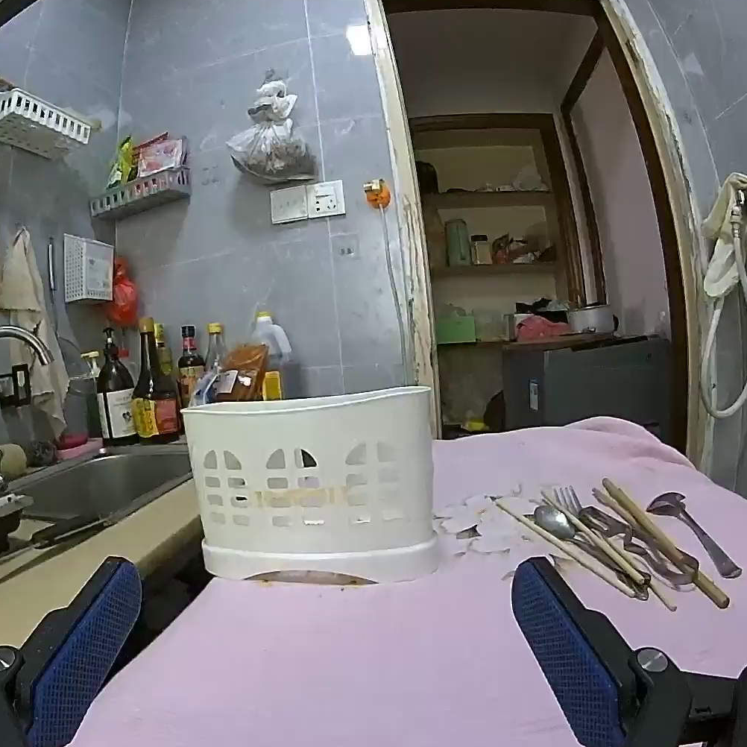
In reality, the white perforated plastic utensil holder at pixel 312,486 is 12.0 centimeters wide.
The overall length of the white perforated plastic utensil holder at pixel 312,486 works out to 17.5 centimeters.
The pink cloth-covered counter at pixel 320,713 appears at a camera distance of 18.2 centimeters.
